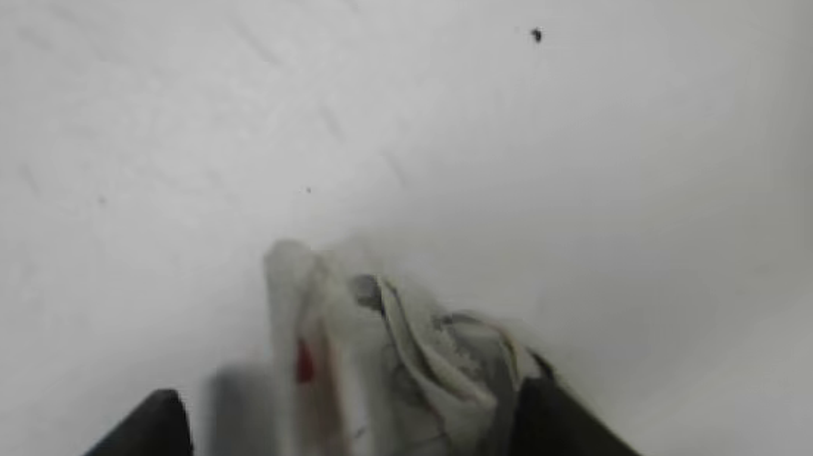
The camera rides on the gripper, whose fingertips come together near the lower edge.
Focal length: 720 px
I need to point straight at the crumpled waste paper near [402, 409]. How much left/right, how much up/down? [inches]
Translate 0.3 inches right and 0.3 inches up.
